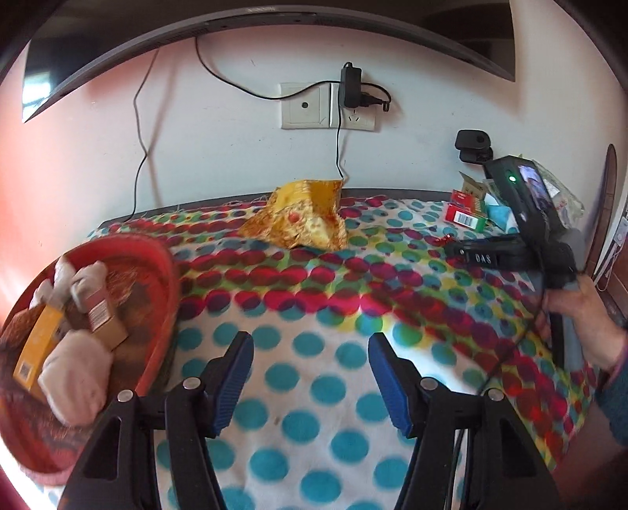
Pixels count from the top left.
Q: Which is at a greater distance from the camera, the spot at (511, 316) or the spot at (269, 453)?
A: the spot at (511, 316)
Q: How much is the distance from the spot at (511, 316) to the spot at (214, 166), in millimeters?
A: approximately 504mm
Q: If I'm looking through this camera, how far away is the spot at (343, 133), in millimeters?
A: approximately 384mm
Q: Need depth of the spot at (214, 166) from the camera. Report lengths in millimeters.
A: approximately 386mm
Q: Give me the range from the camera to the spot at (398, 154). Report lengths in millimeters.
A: approximately 421mm
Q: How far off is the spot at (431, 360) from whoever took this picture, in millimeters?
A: approximately 155mm
